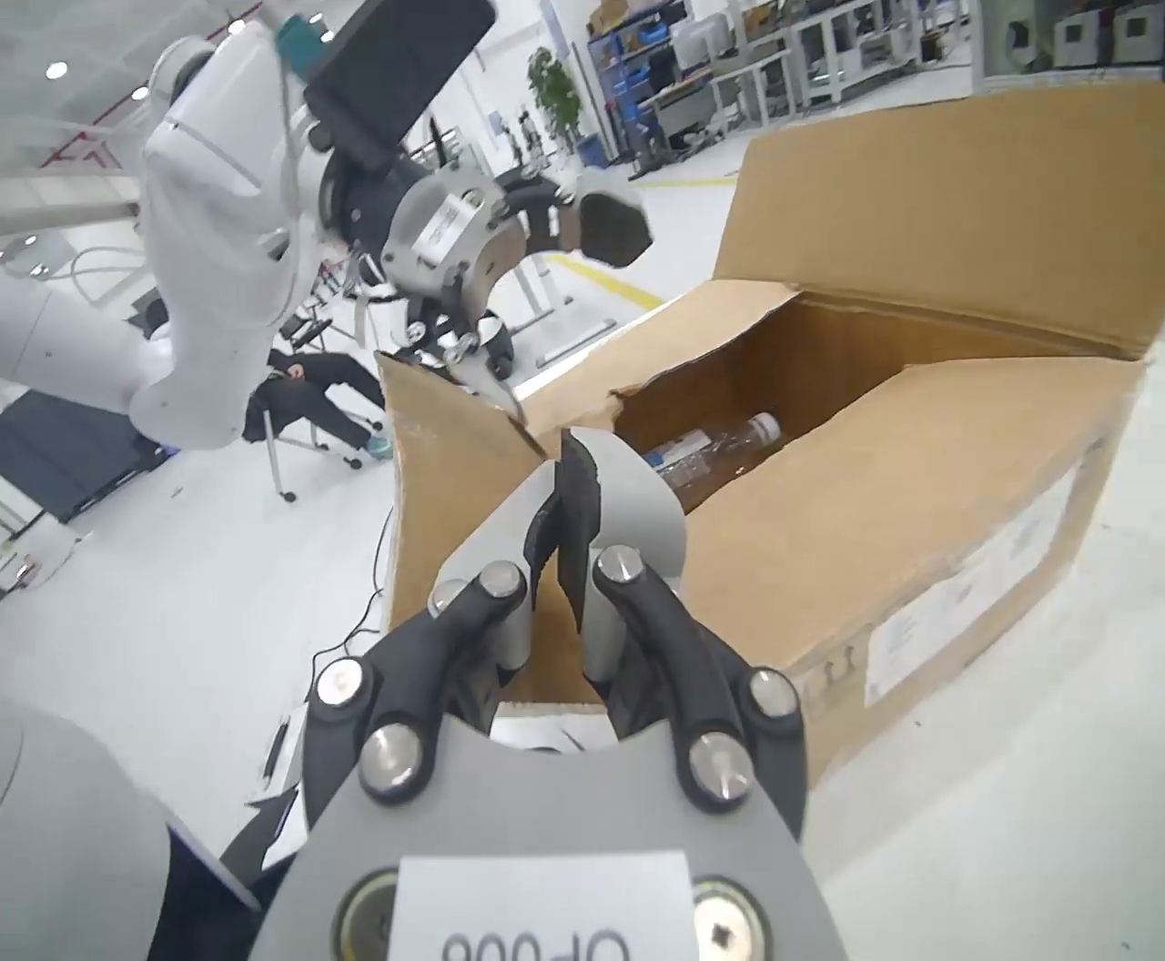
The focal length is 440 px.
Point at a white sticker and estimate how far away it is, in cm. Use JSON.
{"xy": [447, 225], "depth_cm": 21.7}
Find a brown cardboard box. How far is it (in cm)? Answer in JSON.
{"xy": [948, 371], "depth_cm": 23.1}
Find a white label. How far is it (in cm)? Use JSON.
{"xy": [604, 905], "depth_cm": 4.7}
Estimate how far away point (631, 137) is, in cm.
500.1
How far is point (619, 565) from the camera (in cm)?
8.6
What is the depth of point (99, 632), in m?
2.31
